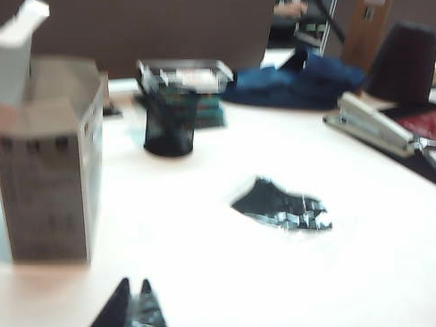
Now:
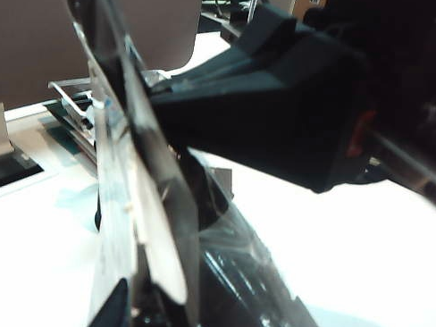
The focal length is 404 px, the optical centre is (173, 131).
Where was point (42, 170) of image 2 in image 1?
[122, 115]
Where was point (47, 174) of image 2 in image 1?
[124, 119]
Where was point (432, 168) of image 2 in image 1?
moved
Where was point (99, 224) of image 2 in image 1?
[144, 146]
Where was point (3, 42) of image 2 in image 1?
[113, 34]
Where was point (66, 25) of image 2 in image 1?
[157, 27]
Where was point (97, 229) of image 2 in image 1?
[143, 149]
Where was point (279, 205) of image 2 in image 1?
[278, 162]
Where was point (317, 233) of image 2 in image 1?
[298, 181]
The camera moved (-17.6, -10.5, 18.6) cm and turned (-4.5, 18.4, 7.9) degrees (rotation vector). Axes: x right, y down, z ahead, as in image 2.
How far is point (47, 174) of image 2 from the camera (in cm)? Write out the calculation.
Same point in image 1: (124, 119)
Lens distortion: small
Corrected for the turn = (124, 119) rotated by (4.5, -18.4, -7.9) degrees = (-22, 101)
Parallax in y = 101 − 174 = -73 px
Pixels from centre = 101 − 131 = -30 px
Depth = (focal length × move down − pixels from centre × move ahead) / parallax = (404 × (-10.5) − (-30) × 18.6) / (-73) = (-4242 − (-558)) / (-73) = -3684 / (-73) = 50.5 cm
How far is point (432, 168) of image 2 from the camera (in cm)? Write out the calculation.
Same point in image 1: it moved, so can't triangulate
Depth by eye ≈ 13.6 cm
